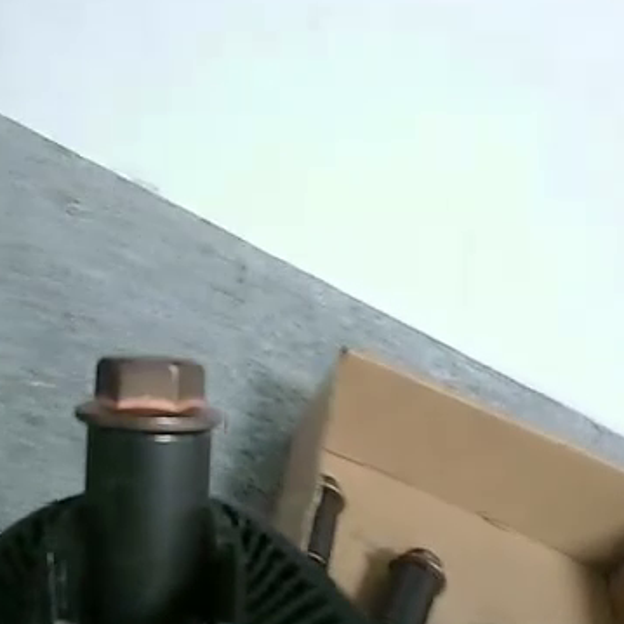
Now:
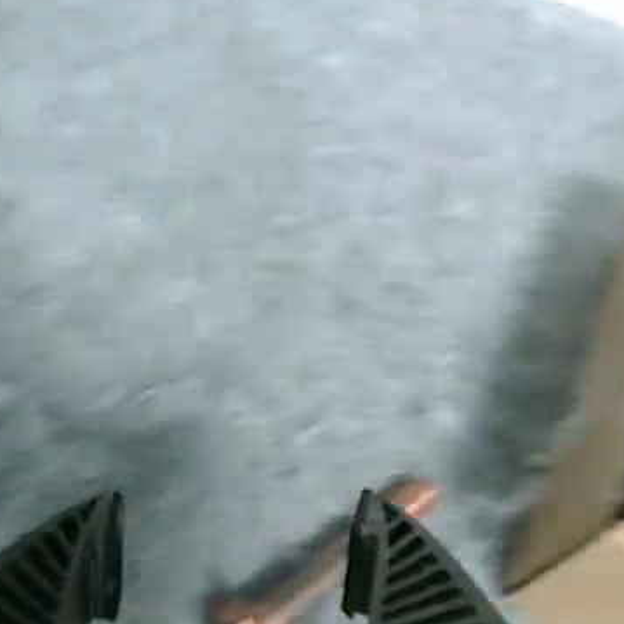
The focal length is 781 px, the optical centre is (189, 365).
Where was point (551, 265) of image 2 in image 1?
[259, 434]
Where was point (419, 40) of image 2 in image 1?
[164, 269]
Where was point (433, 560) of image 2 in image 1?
on the gripper
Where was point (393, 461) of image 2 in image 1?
hidden
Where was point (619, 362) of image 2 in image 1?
[299, 493]
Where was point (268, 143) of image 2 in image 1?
[42, 328]
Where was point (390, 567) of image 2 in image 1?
on the gripper
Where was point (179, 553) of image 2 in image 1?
out of view
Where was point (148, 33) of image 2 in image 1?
out of view
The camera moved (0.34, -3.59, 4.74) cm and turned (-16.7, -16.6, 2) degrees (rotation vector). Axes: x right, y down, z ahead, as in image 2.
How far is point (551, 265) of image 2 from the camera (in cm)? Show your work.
In image 1: (259, 434)
Lens distortion: small
Without the rotation = (259, 434) rotated by (16.7, 16.6, -2) degrees = (504, 192)
Shift in y = 192 - 265 = -73 px
Pixels from centre = 192 - 365 = -173 px
Depth = (focal length · move down - pixels from centre · move ahead) / shift = (781 · (-3.59) - (-173) · 4.74) / (-73) = (-2803.79 - (-820.02)) / (-73) = -1983.77 / (-73) = 27.2 cm
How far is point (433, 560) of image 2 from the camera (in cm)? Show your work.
In image 1: it moves with the camera, so can't triangulate
Depth by eye ≈ 10.7 cm
